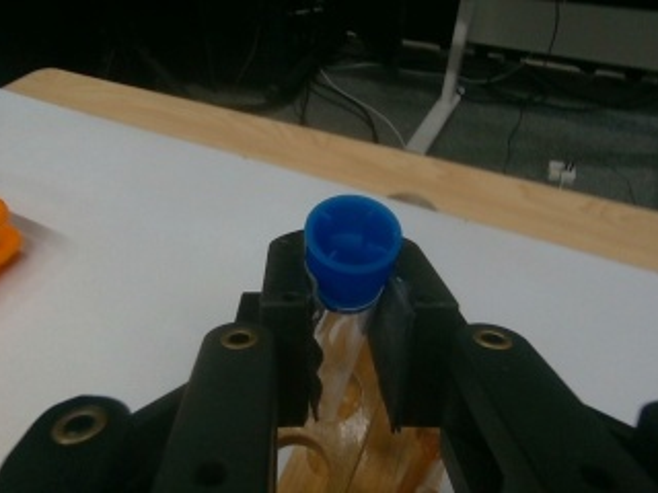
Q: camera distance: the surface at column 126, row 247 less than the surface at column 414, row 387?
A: nope
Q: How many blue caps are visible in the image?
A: One blue cap
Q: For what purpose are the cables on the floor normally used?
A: Carrying electrical power or data
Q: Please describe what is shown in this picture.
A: A dark gripper holds a clear tube with a blue cap above a wooden object, with a white surface edged in light wood behind it and cables on the floor beyond.
